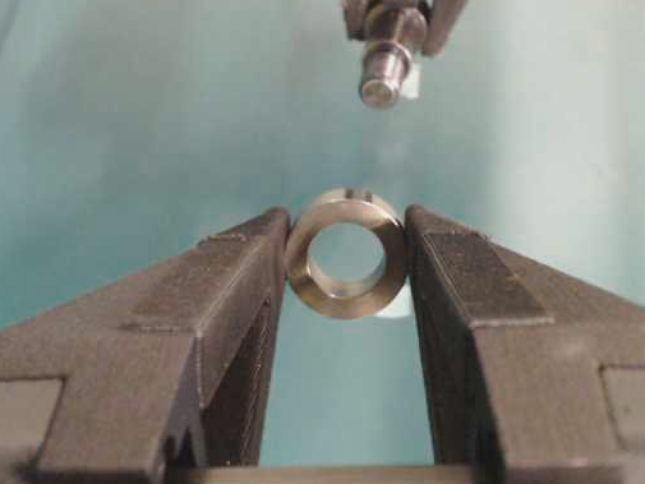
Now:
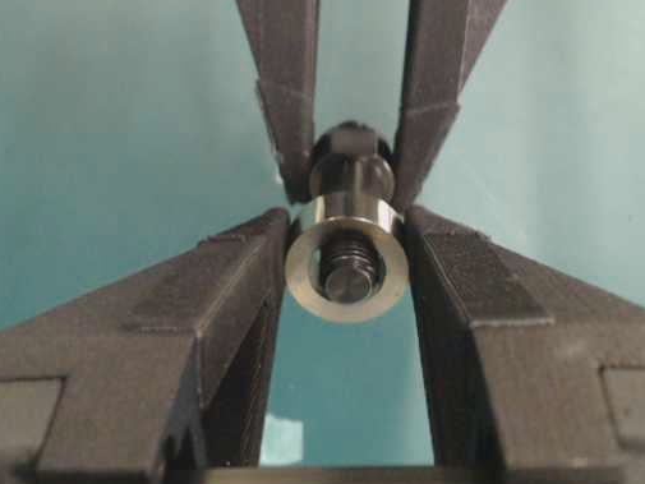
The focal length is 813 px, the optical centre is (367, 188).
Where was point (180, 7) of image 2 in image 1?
out of view
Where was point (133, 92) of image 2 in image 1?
out of view
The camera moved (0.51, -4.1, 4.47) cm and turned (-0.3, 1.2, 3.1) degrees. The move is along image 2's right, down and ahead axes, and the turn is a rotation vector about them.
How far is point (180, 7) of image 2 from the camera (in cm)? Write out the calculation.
Same point in image 1: out of view, so can't triangulate
Estimated depth ≈ 27.8 cm
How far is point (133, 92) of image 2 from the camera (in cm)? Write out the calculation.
Same point in image 1: out of view, so can't triangulate
Estimated depth ≈ 26.0 cm
